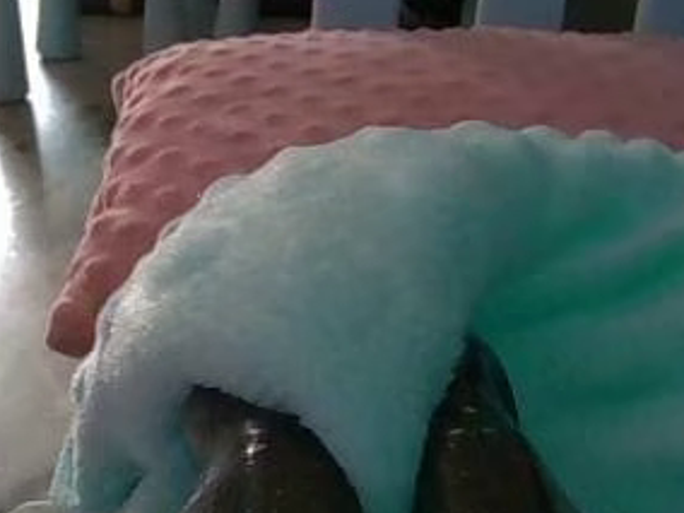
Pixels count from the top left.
**Question:** Determine whether the spot at pixel [422, 167] is located at a distance greater than 5 centimetres from the camera.
A) Yes
B) No
**Answer:** A

**Question:** Find the depth of the spot at pixel [350, 210].
A) 18.6 centimetres
B) 37.4 centimetres
C) 9.3 centimetres
**Answer:** C

**Question:** Which is closer to where the photo was taken from, the spot at pixel [682, 263] or the spot at pixel [150, 487]?
A) the spot at pixel [682, 263]
B) the spot at pixel [150, 487]
**Answer:** B

**Question:** Let me check the distance from the spot at pixel [422, 167] to the spot at pixel [150, 487].
A) 4.3 centimetres
B) 2.0 centimetres
**Answer:** A

